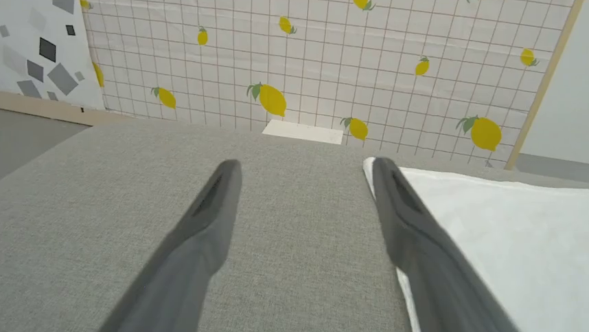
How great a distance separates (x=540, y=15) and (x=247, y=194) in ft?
2.686

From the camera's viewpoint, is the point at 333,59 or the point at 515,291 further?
the point at 333,59

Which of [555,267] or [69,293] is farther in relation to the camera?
[555,267]

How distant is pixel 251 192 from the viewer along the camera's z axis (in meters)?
0.345

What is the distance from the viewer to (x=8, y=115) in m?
1.261

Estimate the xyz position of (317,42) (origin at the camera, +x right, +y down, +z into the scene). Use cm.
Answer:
(6.1, -32.7, 87.5)

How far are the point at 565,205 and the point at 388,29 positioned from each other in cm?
60.1

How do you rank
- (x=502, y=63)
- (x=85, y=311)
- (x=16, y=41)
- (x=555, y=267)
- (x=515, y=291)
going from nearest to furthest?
(x=85, y=311) → (x=515, y=291) → (x=555, y=267) → (x=502, y=63) → (x=16, y=41)

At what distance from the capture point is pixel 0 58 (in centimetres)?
111.4

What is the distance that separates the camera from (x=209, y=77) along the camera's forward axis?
996 millimetres

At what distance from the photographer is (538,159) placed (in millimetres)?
1106

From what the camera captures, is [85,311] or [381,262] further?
[381,262]

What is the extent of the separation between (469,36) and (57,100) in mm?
1321

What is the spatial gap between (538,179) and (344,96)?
1.889 feet

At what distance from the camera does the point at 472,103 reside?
87.3 centimetres

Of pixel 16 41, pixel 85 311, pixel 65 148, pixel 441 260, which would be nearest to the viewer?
pixel 441 260

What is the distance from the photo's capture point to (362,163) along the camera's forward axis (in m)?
0.415

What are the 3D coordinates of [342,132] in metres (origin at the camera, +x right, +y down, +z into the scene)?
(0.142, -0.102, 0.998)

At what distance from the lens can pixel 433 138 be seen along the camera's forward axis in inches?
37.39

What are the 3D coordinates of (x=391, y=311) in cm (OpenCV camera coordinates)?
(6.9, 10.2, 24.2)

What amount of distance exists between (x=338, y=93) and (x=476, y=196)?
0.627m

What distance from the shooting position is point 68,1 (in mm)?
945

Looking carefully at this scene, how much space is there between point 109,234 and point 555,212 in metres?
0.437
